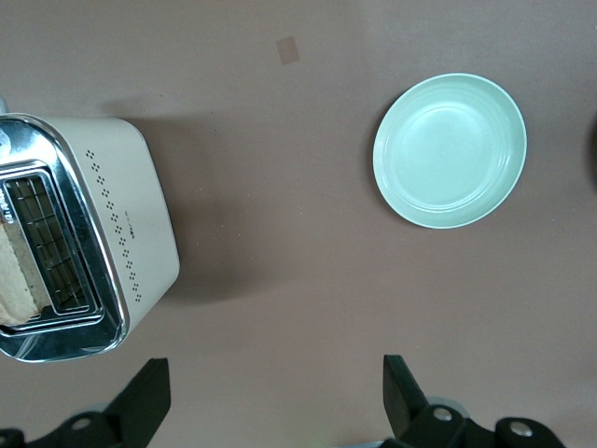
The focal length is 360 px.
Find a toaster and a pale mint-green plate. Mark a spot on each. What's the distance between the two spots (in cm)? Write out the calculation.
Toaster: at (135, 233), depth ≈ 40.5 cm
Pale mint-green plate: at (451, 149), depth ≈ 48.4 cm
Offset in the image plane ≈ 40.3 cm
Depth offset = 48.4 − 40.5 = 7.9 cm
Distance = √(offset in the image plane² + depth offset²) = √(40.3² + 7.9²) = 41.1 cm
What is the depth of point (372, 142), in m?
0.489
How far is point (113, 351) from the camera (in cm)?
58.6
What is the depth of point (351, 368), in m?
0.586
